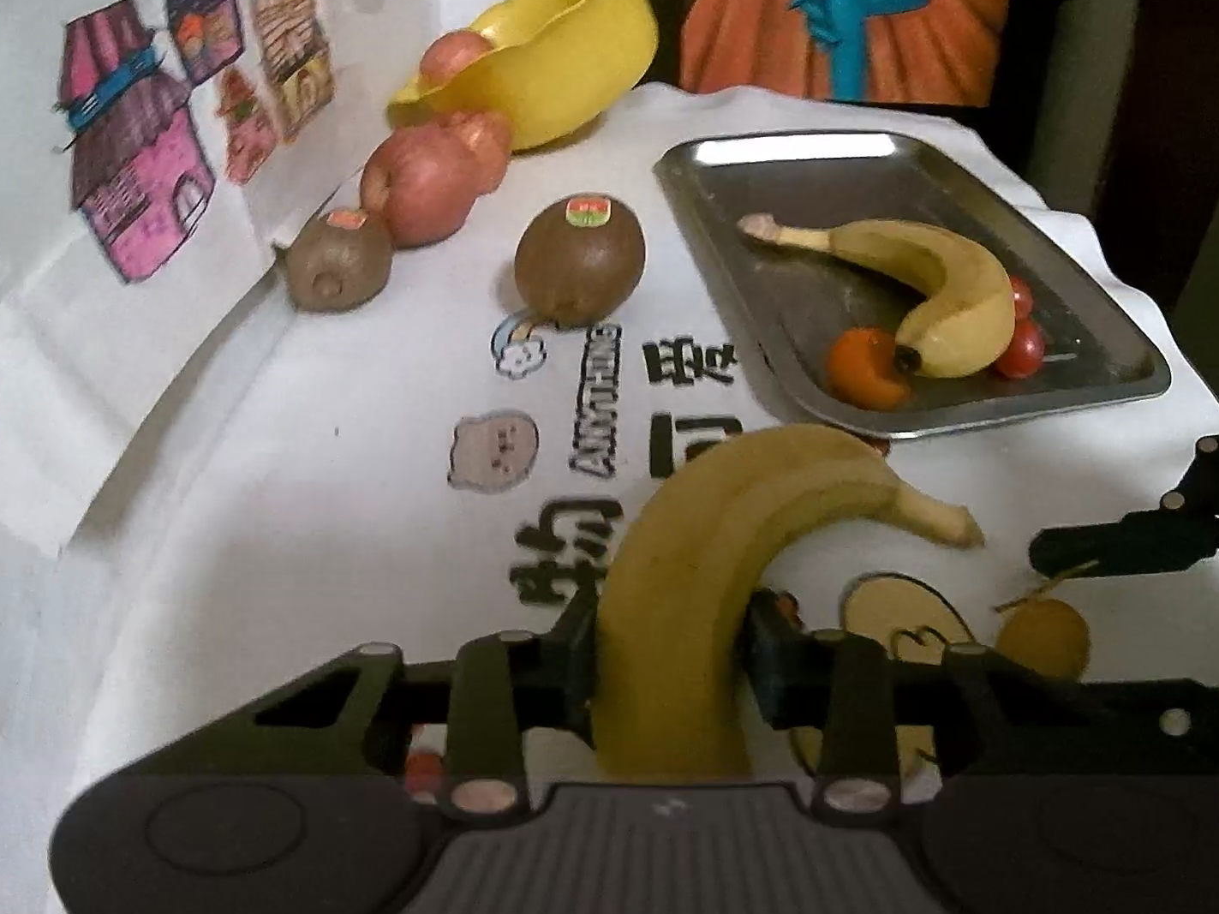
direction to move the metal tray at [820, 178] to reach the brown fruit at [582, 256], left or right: left
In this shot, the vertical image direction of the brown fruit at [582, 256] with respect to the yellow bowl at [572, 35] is down.
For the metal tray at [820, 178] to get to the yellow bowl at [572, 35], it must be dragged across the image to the left.
